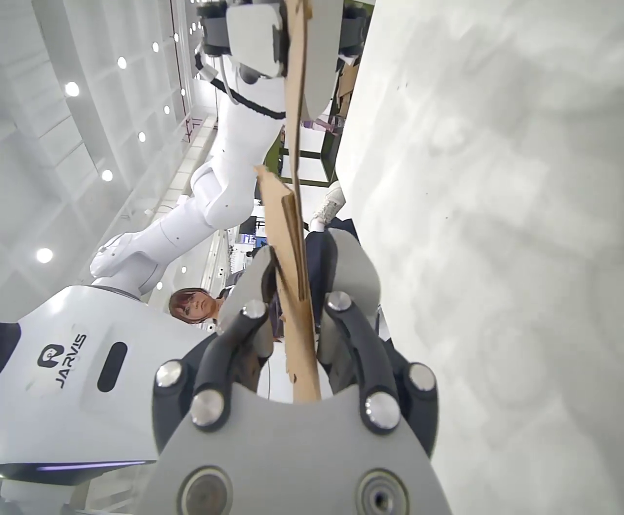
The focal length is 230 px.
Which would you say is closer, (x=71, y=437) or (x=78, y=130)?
(x=71, y=437)

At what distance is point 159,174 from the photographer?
556.2cm

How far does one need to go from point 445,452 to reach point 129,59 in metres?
6.833

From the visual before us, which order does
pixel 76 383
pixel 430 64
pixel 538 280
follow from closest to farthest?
pixel 538 280 → pixel 430 64 → pixel 76 383

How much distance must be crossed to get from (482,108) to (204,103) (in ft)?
26.146

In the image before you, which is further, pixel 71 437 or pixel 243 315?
pixel 71 437

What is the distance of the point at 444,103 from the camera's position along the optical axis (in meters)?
0.231

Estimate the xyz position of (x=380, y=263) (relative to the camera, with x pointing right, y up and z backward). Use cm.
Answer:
(12.4, -2.8, -37.2)

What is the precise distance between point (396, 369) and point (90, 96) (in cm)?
580.6

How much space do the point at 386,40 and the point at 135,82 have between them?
6.427m

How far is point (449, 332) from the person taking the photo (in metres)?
0.223

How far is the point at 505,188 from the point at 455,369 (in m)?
0.170

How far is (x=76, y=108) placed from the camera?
11.931 feet

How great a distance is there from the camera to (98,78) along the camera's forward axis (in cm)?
377.4

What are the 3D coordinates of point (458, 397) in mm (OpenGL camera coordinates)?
(148, -144, -205)

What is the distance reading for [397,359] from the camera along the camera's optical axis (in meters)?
0.072

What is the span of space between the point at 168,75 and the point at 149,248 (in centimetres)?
729.3

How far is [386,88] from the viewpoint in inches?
13.72

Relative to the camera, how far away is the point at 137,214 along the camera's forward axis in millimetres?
4961

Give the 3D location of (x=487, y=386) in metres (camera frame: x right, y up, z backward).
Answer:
(0.153, -0.116, -0.176)

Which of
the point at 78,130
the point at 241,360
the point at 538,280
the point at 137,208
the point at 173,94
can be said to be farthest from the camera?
the point at 173,94

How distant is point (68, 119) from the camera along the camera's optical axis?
349.9 cm

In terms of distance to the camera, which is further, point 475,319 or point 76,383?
point 76,383
